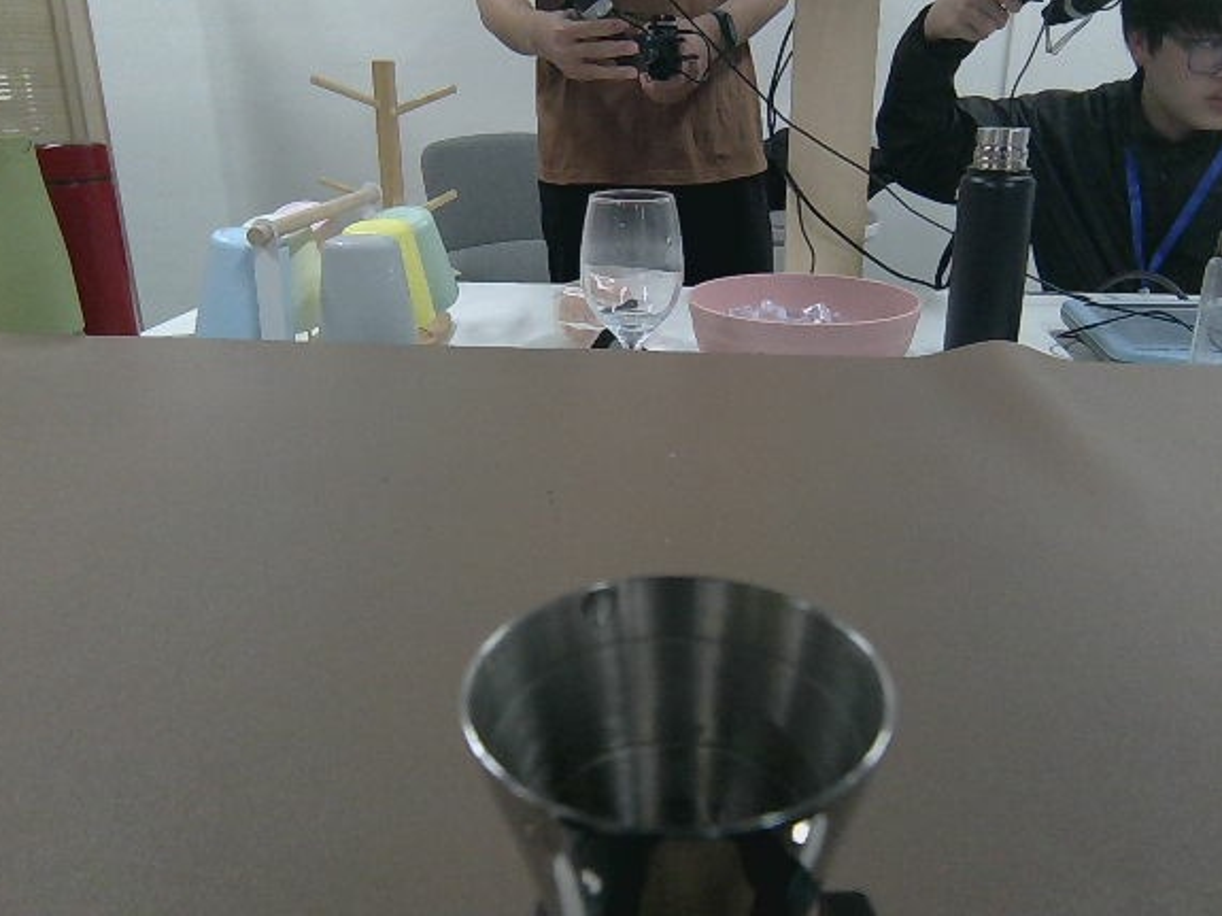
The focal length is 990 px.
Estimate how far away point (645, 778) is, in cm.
13.6
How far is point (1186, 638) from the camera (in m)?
0.330
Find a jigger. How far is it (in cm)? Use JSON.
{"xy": [676, 734], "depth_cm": 13.5}
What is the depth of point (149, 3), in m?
2.429
